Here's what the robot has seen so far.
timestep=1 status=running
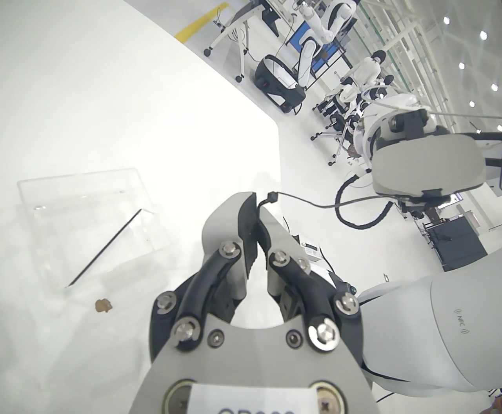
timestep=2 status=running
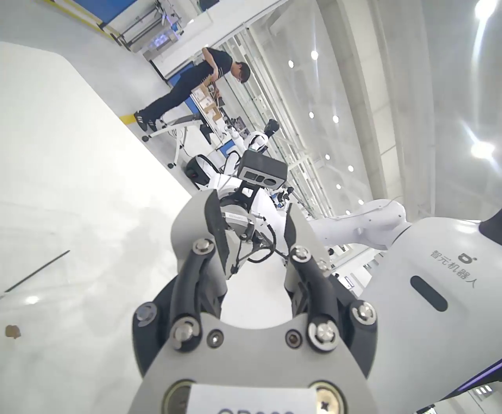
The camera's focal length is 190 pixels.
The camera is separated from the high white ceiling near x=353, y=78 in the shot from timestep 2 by 376.5 cm.
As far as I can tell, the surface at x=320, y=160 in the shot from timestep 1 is 262.3 cm from the camera.
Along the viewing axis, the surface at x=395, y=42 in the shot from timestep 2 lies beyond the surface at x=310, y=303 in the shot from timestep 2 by 267.7 cm.
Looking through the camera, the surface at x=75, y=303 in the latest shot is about 20.6 cm away.
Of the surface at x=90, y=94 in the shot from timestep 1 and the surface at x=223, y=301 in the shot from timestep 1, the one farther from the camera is the surface at x=90, y=94 in the shot from timestep 1.
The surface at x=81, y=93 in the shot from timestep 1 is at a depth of 23.0 cm.
